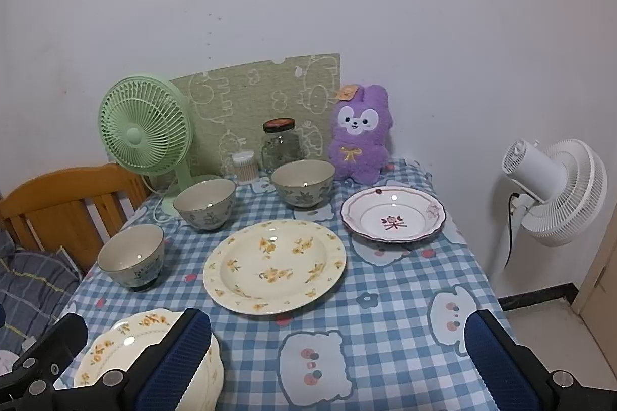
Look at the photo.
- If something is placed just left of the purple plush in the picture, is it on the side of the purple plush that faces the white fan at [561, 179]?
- No
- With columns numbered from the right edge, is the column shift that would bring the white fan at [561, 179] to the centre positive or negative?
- Positive
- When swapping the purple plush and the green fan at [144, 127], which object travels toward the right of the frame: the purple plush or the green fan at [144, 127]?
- The green fan
